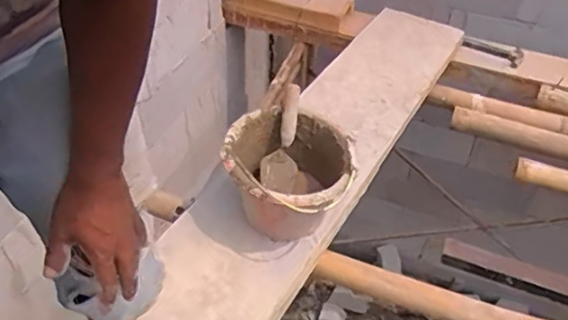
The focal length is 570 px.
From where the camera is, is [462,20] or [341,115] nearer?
[341,115]

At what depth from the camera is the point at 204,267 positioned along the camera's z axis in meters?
1.265

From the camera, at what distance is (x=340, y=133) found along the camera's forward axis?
1.302m

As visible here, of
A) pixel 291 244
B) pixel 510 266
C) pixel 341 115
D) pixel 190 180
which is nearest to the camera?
pixel 291 244

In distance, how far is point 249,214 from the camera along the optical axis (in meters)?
1.364

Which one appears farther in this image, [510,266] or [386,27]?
[386,27]

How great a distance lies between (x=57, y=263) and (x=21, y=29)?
242 millimetres

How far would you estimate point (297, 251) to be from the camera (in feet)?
4.288

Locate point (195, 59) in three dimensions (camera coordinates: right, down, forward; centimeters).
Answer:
(-36.4, -41.2, 235.2)

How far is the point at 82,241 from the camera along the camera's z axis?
0.583m

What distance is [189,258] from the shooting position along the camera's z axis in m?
1.279

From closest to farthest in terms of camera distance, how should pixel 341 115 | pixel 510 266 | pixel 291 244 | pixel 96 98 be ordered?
pixel 96 98
pixel 291 244
pixel 510 266
pixel 341 115

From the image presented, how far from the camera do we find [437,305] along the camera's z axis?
1.388 metres

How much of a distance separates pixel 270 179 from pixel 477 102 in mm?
964

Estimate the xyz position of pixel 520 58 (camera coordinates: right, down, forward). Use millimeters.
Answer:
(900, -384, 2166)

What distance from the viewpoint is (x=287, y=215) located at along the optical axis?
48.48 inches

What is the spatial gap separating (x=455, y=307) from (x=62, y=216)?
1058 mm

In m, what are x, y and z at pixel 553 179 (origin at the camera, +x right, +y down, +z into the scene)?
(0.819, 0.059, 1.731)

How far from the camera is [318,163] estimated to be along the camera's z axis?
4.532 feet

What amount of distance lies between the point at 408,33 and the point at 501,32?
2.526 feet

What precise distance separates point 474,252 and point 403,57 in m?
0.796

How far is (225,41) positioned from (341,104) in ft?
3.175

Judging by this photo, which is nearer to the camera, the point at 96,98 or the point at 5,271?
the point at 96,98
